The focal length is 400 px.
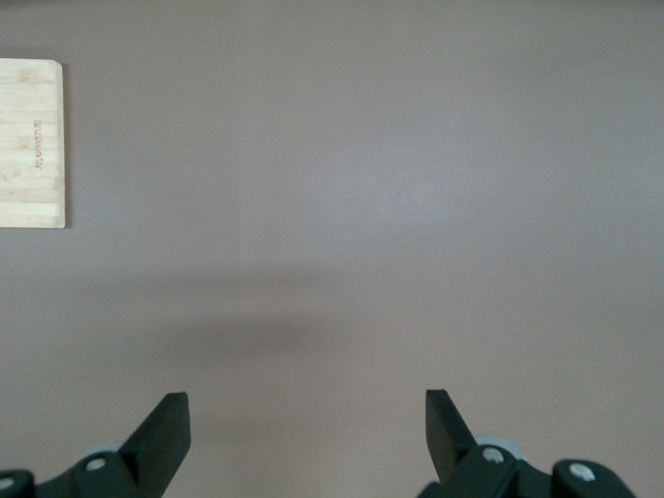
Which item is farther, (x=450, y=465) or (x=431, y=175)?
(x=431, y=175)

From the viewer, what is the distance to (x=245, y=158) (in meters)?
0.588

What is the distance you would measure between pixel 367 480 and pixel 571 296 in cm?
42.0

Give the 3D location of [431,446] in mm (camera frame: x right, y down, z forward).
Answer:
(34, 70, 142)

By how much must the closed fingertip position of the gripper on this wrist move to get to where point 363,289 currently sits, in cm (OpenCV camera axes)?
(5.4, -0.1, 43.7)

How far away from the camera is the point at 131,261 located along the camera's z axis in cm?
59.7

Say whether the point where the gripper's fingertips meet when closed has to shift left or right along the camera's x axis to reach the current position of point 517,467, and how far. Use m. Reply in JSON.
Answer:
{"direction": "right", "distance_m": 0.057}

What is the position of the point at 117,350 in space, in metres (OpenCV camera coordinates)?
(-0.329, 0.151, 0.605)

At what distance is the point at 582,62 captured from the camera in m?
0.580

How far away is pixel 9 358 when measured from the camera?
0.605m

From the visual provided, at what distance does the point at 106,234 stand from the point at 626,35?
815 millimetres

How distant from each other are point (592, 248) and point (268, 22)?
584 mm

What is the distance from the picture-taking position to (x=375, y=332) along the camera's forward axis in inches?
23.79

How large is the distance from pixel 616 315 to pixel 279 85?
0.611 metres

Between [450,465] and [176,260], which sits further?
[176,260]

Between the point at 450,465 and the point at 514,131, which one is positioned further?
the point at 514,131

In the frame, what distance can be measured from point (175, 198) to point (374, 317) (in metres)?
0.343

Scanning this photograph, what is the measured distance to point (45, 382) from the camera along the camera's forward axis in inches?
23.91

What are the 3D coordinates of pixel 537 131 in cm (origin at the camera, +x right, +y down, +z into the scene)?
(29.9, -17.6, 58.6)

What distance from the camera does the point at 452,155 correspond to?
0.588 meters

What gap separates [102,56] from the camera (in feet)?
1.898

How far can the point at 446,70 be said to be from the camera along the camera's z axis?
22.85 inches

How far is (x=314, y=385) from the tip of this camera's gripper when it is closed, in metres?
0.469

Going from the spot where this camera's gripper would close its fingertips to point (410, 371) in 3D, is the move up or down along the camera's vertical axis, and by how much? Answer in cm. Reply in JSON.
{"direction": "down", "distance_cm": 12.4}

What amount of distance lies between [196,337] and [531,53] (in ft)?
2.128
